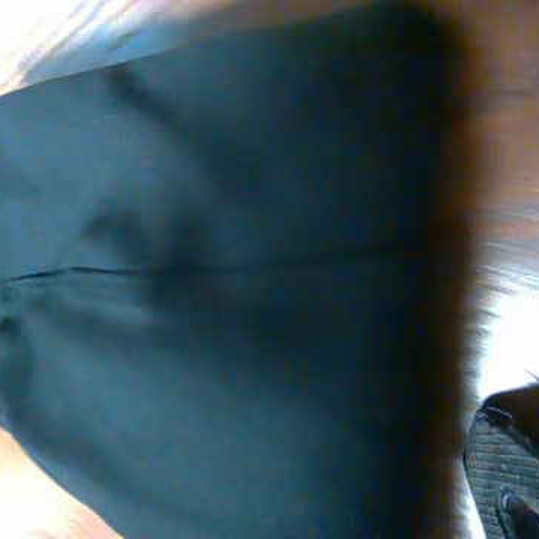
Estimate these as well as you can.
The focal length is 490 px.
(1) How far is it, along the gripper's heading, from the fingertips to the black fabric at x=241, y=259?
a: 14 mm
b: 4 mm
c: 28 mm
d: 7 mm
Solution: c
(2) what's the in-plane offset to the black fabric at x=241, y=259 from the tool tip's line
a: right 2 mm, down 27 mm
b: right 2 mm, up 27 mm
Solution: b
